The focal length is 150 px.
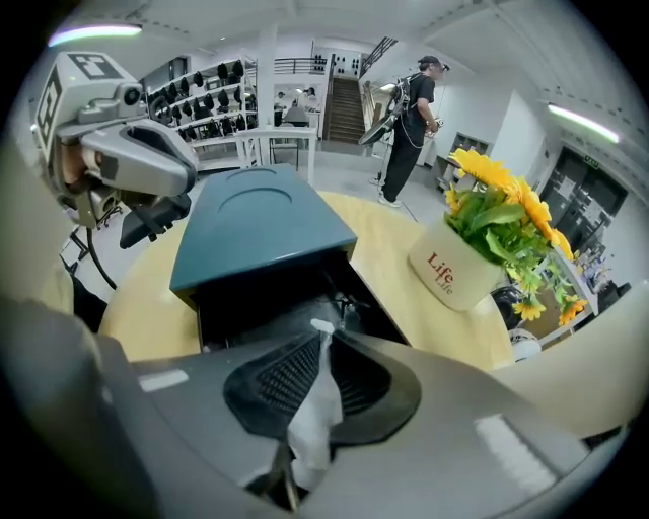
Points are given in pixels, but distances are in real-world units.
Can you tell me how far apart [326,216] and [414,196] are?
2764mm

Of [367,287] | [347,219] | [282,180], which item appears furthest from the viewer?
[347,219]

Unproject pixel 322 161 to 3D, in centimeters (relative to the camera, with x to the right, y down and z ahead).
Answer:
(-12.3, -191.7, 282.7)

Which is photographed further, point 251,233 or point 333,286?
point 333,286

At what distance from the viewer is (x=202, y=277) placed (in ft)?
0.288

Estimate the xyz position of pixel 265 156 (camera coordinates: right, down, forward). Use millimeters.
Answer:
(-1059, -1643, 2165)

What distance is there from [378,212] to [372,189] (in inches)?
86.03

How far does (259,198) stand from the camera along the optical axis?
0.167 meters

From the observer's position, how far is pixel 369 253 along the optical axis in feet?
0.718

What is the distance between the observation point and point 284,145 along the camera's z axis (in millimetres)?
2142

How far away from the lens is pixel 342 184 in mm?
2183

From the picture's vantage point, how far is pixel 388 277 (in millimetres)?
192

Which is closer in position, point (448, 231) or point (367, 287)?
point (367, 287)

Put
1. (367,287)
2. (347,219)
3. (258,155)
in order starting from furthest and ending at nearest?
(258,155) > (347,219) > (367,287)

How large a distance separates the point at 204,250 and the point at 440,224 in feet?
0.821

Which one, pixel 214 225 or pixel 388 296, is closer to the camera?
pixel 214 225

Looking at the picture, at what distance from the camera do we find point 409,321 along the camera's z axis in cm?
15.1

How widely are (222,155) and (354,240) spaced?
3820mm

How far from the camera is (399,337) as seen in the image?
0.322 feet

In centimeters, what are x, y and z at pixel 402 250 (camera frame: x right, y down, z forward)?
(11.7, -0.7, 23.1)

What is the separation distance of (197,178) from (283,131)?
212.2 cm

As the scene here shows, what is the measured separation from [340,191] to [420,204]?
1272mm

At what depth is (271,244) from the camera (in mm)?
116
